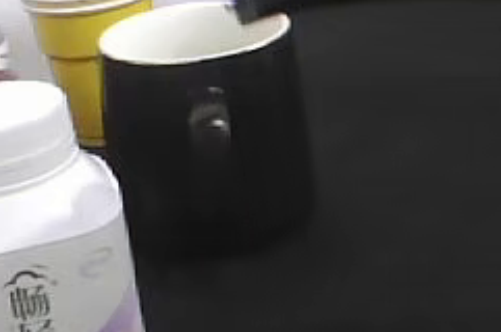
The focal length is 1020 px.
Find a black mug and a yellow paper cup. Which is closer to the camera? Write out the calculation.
Black mug: pixel (202, 86), depth: about 38.6 cm
Yellow paper cup: pixel (73, 3), depth: about 49.7 cm
Comparison: 38.6 < 49.7
Closer to the camera: black mug
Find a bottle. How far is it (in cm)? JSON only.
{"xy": [13, 229], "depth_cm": 24.8}
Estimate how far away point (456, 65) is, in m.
0.578
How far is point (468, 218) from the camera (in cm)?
41.2
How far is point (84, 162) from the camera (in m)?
0.268
